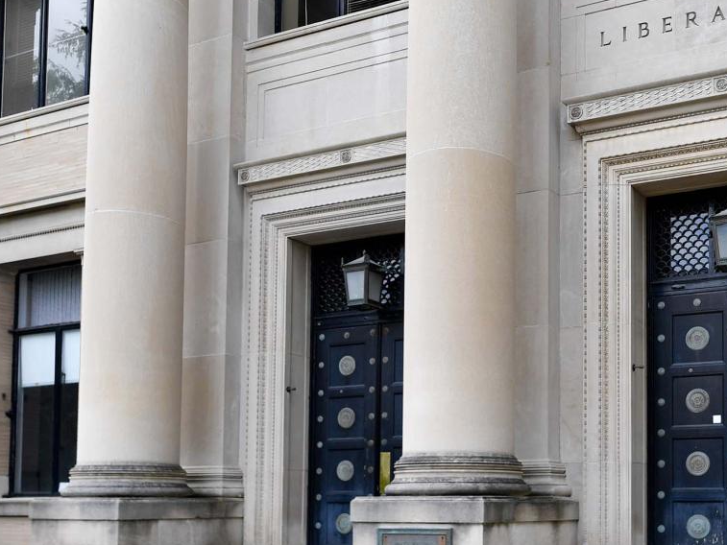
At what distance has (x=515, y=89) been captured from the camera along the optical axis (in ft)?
41.3

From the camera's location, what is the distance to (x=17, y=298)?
18691mm

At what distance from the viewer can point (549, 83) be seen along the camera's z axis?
521 inches

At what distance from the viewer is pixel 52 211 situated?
17862 mm

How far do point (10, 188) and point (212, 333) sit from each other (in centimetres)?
495

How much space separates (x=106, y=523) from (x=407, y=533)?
3.77 m

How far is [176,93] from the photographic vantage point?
1506 cm

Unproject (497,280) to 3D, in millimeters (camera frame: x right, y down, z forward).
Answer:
(1263, 77, 11952)

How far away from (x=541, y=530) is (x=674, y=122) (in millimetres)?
4253

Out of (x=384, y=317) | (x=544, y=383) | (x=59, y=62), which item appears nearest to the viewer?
(x=544, y=383)

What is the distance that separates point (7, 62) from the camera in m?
19.5

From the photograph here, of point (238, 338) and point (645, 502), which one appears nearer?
point (645, 502)

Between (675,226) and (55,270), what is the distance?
30.2 ft

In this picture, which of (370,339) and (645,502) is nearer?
(645,502)

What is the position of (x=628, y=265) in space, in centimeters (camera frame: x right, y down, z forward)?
(268, -7, 1284)

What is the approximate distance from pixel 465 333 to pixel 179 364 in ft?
14.3

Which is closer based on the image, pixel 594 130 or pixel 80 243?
pixel 594 130

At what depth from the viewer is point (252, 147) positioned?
1572cm

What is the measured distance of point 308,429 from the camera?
15.4 meters

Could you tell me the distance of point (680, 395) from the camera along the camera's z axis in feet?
42.6

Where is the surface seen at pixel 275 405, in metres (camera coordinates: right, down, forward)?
(-1.05, 1.58, 15.15)

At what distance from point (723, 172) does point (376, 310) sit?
4.55 meters

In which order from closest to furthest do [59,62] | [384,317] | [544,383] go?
1. [544,383]
2. [384,317]
3. [59,62]
